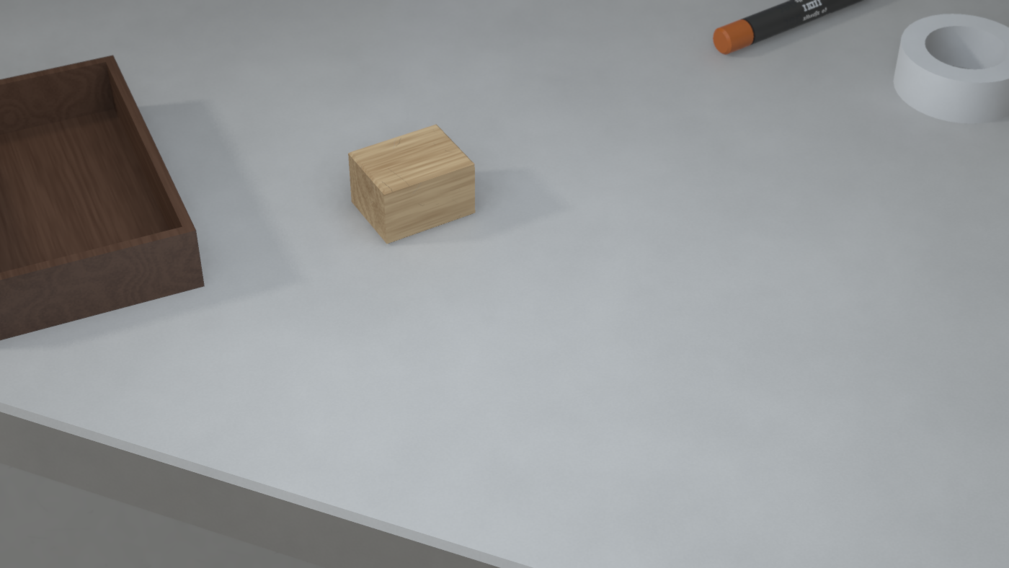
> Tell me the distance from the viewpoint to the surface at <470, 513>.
0.486 metres
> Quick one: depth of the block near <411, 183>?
0.571 metres
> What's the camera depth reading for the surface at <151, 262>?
0.549 metres
